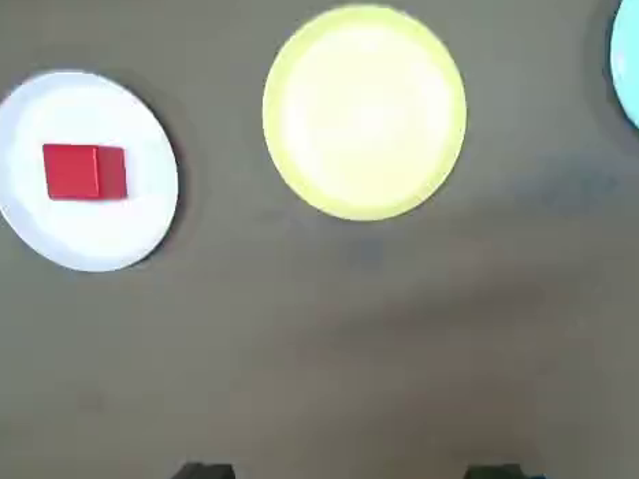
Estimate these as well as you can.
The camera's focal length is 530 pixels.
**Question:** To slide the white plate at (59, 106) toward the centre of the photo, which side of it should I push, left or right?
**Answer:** Left.

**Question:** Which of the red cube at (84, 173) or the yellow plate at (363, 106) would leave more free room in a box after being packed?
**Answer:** The red cube.

